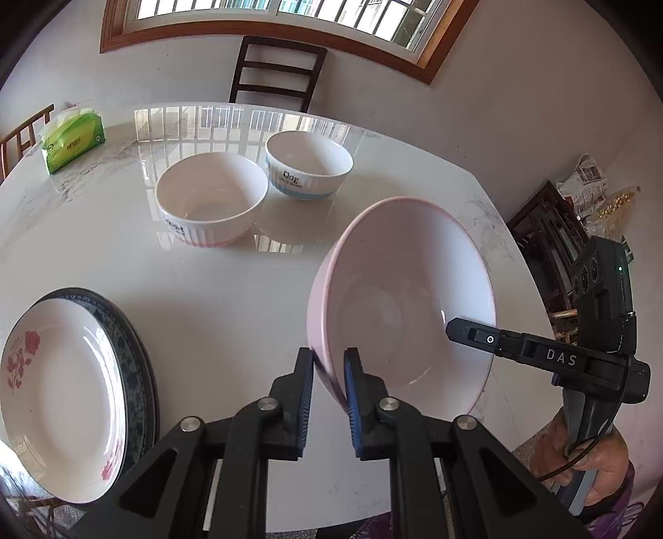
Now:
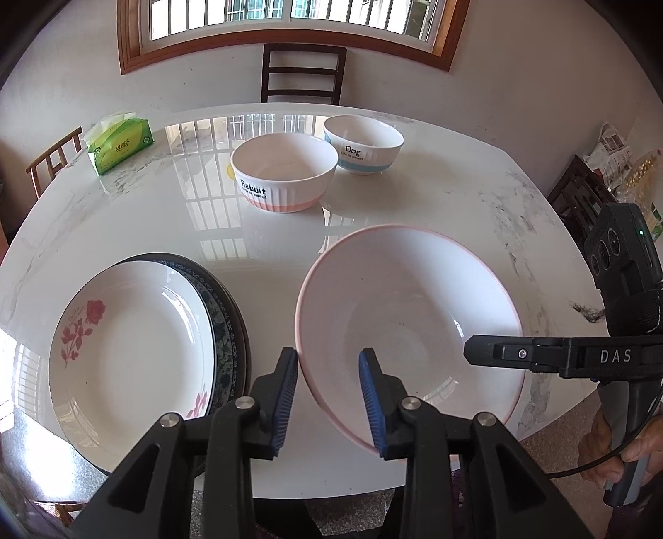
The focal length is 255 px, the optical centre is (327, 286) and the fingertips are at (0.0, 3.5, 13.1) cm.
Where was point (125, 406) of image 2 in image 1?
[63, 439]
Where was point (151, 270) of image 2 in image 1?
[74, 312]
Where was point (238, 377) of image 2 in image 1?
[148, 426]
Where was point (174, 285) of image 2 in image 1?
[93, 328]
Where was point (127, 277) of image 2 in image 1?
[56, 315]
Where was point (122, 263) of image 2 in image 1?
[52, 299]
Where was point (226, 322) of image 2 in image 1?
[138, 372]
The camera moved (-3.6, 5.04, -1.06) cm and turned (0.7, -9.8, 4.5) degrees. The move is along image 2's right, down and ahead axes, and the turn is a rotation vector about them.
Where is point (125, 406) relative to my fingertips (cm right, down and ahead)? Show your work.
Same point in image 1: (63, 439)
Lens distortion: too large to triangulate
Depth by eye ≈ 13.9 cm
Right of the camera ≈ -16.2 cm
Down from the camera ≈ 9.7 cm
From the fingertips = (right, down, depth) - fingertips = (-16.2, 9.7, 13.9) - (0.0, 3.5, 13.1) = (-16.2, 6.2, 0.8) cm
Between the fingers? no
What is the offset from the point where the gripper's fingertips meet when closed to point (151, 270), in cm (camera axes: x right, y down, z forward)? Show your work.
Same point in image 1: (74, 312)
Lens distortion: too large to triangulate
Depth by eye ≈ 17.5 cm
Right of the camera ≈ -14.6 cm
Down from the camera ≈ -1.3 cm
From the fingertips = (right, down, depth) - fingertips = (-14.6, -1.3, 17.5) - (0.0, 3.5, 13.1) = (-14.6, -4.8, 4.4) cm
Between the fingers? no
